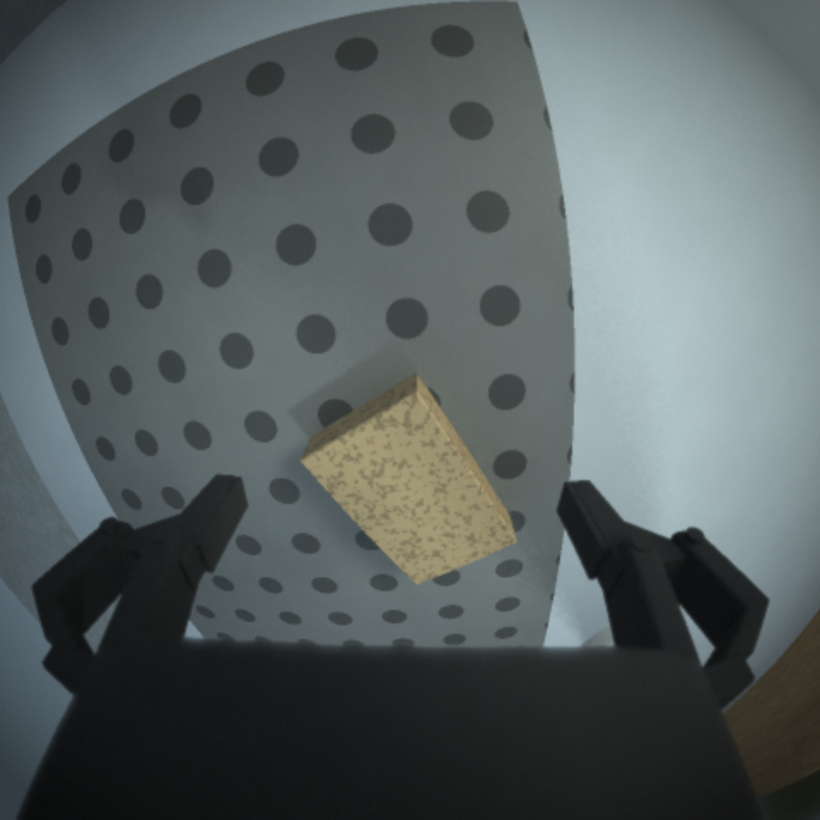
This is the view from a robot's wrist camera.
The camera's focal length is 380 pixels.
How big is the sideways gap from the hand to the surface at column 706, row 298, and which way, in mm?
It's 170 millimetres to the right.
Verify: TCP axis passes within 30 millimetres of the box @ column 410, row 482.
No
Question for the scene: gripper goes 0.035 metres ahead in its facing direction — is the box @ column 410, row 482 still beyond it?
Yes
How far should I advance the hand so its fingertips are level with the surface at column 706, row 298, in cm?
About 10.3 centimetres, forward only.
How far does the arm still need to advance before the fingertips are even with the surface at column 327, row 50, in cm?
Still 10.2 centimetres.
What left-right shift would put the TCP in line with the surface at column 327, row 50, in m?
Probably 0.036 metres to the left.
